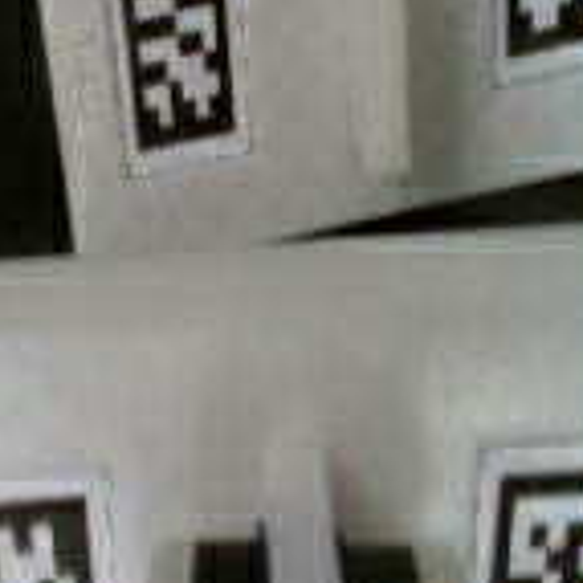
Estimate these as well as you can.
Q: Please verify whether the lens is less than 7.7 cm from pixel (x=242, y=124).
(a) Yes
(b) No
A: b
